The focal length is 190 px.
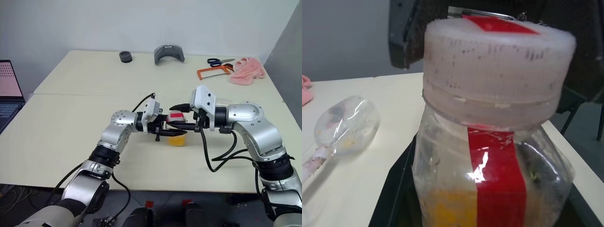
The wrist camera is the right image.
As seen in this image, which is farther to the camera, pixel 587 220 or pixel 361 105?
pixel 361 105

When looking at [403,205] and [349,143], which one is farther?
[349,143]

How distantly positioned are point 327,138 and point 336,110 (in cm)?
4.9

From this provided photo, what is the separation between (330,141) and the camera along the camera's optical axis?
25.8 cm

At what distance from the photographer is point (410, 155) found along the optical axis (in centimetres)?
6.9

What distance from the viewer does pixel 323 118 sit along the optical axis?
275 millimetres

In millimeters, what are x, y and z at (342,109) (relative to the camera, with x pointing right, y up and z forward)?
(-171, 7, 288)

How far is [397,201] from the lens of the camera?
5.6cm

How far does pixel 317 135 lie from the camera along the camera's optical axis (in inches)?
10.23

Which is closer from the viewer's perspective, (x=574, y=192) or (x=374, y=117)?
(x=574, y=192)

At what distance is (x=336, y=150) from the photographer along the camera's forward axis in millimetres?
267

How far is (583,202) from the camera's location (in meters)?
0.060

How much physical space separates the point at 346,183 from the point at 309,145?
0.449 feet

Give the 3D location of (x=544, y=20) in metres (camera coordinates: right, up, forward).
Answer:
(0.038, 0.039, 0.077)

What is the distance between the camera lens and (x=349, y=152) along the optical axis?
0.939ft

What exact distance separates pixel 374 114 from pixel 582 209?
32.7cm

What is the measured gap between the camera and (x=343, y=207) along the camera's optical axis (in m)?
0.215

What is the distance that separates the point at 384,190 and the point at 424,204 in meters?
0.014

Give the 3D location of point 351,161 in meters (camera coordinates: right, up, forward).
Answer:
(-0.152, -0.070, 0.278)

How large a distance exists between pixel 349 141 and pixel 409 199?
10.31 inches

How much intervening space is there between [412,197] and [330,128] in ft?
0.855
